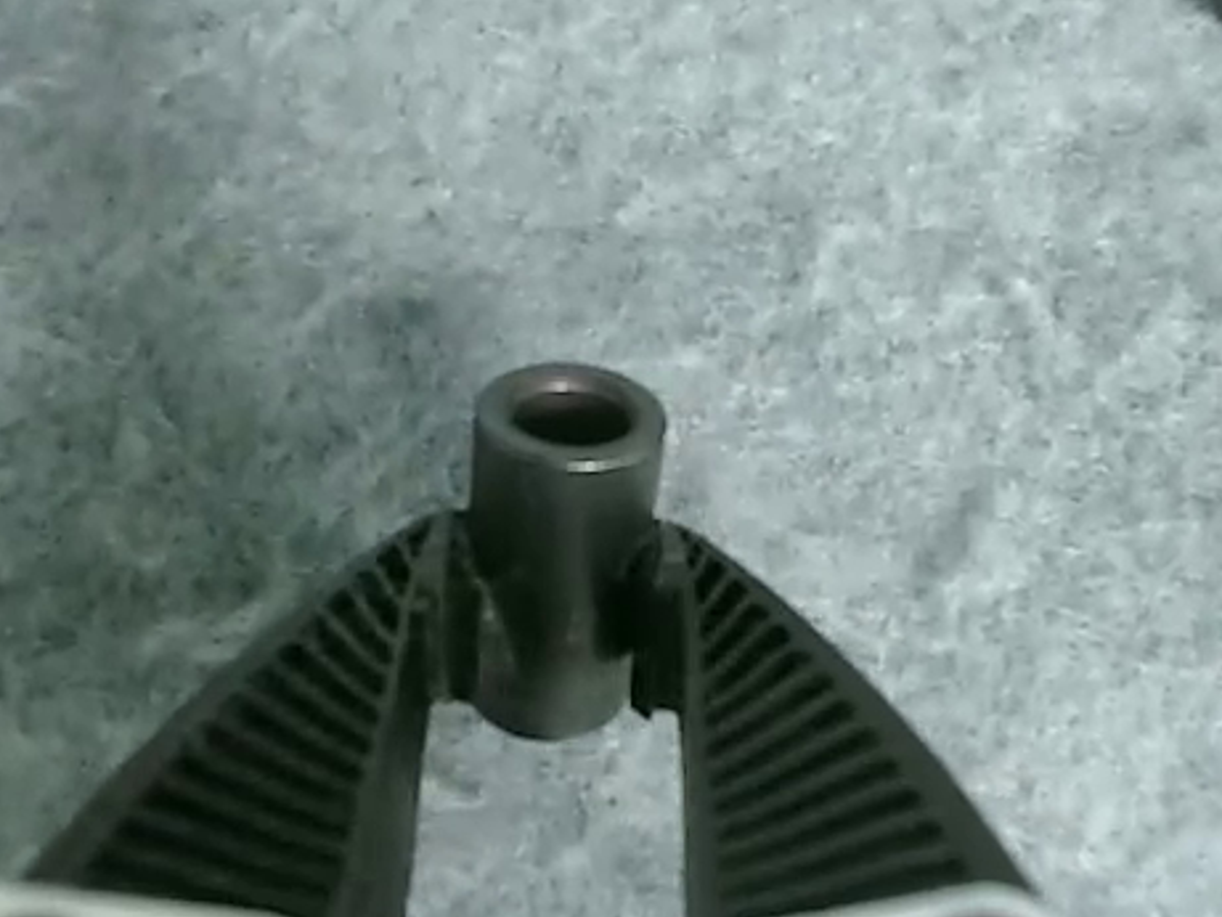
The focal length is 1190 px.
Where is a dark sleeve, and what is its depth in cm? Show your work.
Location: (568, 541)
Endpoints: (546, 739), (573, 364)
Span in the image = sqrt((573 - 546)**2 + (739 - 364)**2) = 376 px
Real span ~ 4.1 cm
Depth = focal length * real span / span in the image = 1190 * 4.1 / 376 = 13.0 cm
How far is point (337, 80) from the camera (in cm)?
18.8
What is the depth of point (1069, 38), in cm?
18.2
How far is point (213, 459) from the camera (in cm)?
17.3
